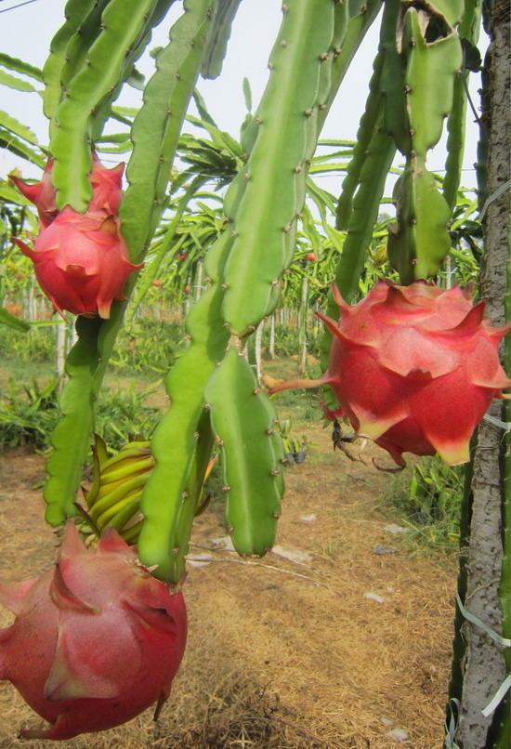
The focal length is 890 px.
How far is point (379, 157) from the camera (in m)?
0.81
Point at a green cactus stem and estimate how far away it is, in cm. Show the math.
Pixel: (183, 439)
Edge pixels: (158, 575), (225, 232)
Apparent span = √((225 - 158)² + (575 - 232)²) = 349 px
Physical span ≈ 25.0 cm
Distance from the camera = focal length · physical span / apparent span = 890 · 25.0 / 349 = 63.8 cm
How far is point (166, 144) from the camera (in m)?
0.77
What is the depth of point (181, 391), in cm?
64.8
